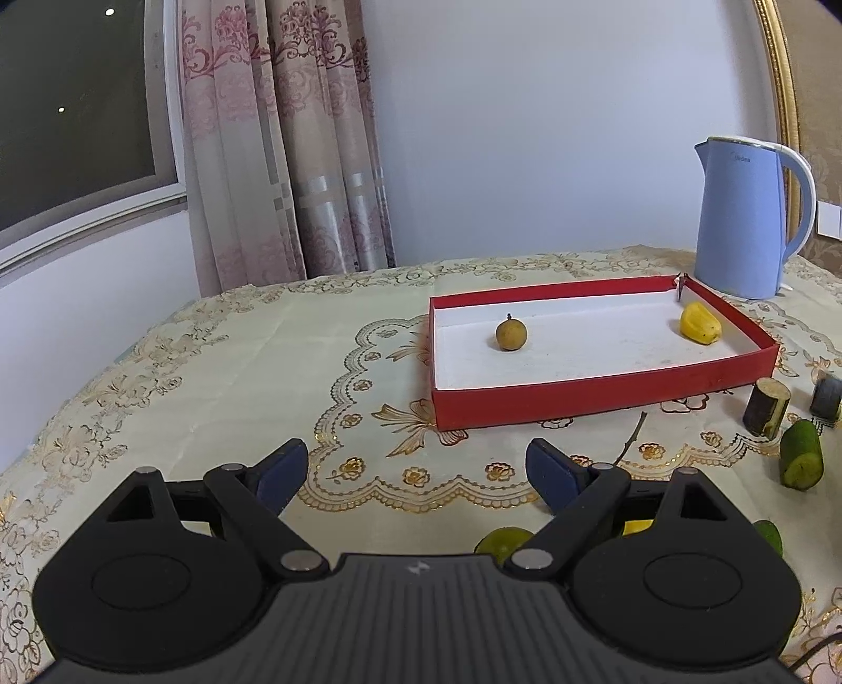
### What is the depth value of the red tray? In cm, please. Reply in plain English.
The red tray sits about 26.2 cm away.

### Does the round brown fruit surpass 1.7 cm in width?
yes

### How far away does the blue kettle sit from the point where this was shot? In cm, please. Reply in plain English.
I'd say 38.8 cm.

